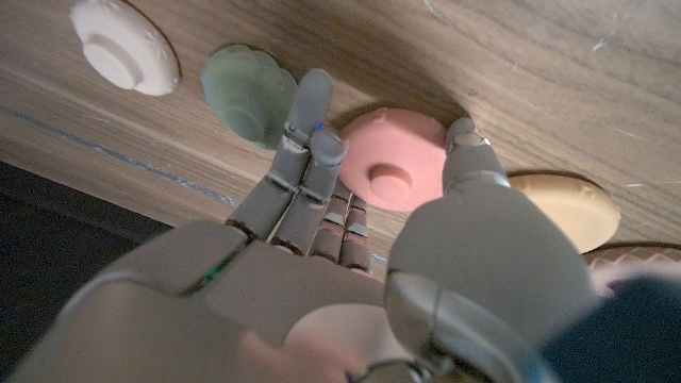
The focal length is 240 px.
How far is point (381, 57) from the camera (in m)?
0.113
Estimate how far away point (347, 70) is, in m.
0.123
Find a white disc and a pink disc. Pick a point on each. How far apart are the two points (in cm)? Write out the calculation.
White disc: at (122, 46), depth ≈ 12.7 cm
Pink disc: at (393, 160), depth ≈ 13.3 cm
Difference across the image ≈ 15.5 cm
Depth difference = 13.3 − 12.7 = 0.6 cm
Total distance = √(difference across the image² + depth difference²) = √(15.5² + 0.6²) = 15.5 cm
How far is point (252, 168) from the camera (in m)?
0.224
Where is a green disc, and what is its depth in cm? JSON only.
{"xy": [247, 94], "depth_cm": 12.6}
